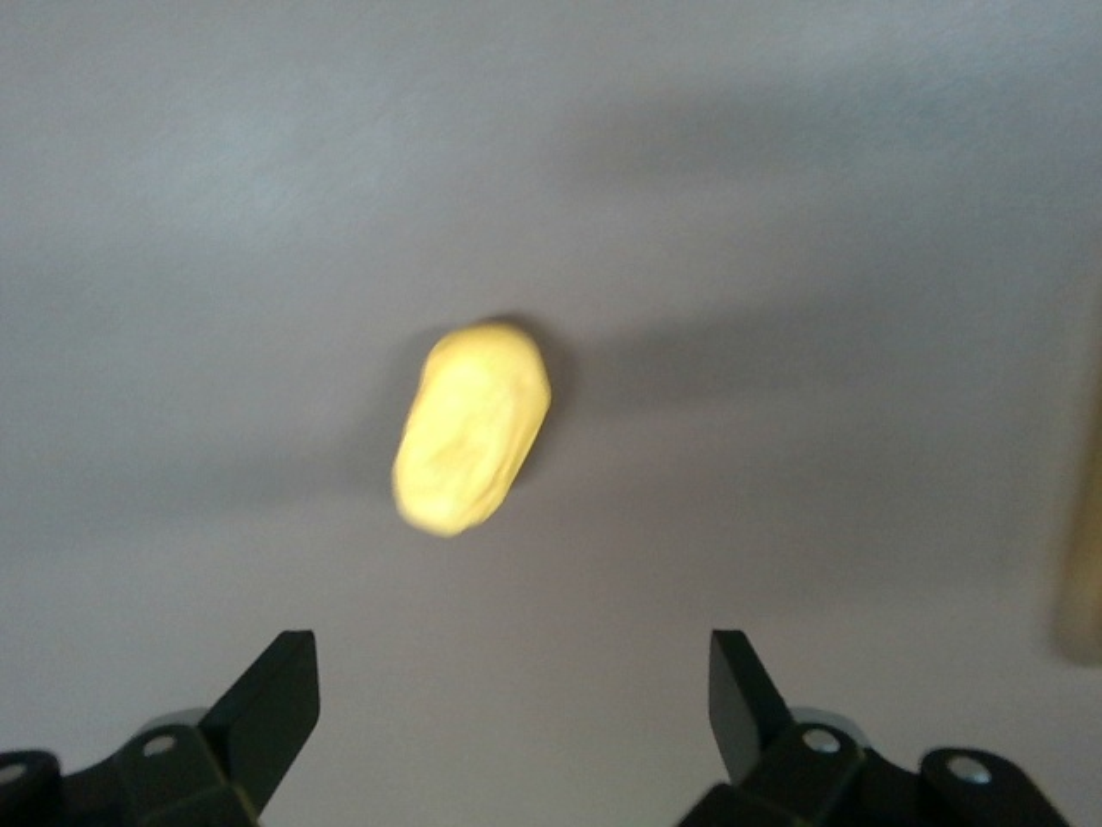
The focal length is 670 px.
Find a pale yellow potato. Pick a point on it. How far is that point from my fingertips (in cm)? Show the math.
Where the fingertips would meet: at (514, 673), depth ≈ 16.4 cm
Pale yellow potato: at (479, 405), depth ≈ 28.0 cm
Ahead = object depth - fingertip depth = 28.0 - 16.4 = 11.6 cm
Right of the fingertips ≈ -2.2 cm
Down from the fingertips ≈ -6.9 cm
Distance = √(ahead² + right² + down²) = √(11.6² + (-2.2)² + (-6.9)²) = 13.7 cm
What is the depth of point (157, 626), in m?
0.374
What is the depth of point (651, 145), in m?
0.279
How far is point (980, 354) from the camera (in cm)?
31.0
